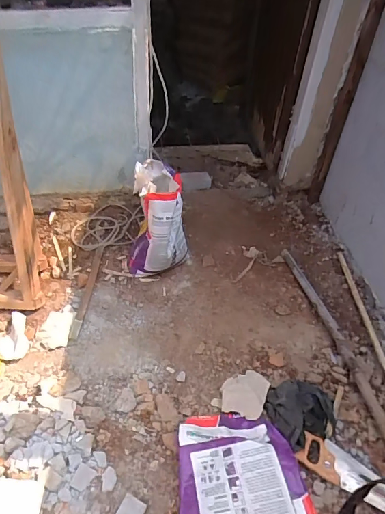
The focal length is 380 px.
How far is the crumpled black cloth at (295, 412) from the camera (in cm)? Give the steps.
Endpoints: (271, 386), (300, 450)
True size ≈ 25.7 cm
Size in pixels = √((300 − 271)² + (450 − 386)²) = 70 px
Distance from the camera = focal length × true size ÷ size in pixels = 380 × 25.7 ÷ 70 = 139.5 cm
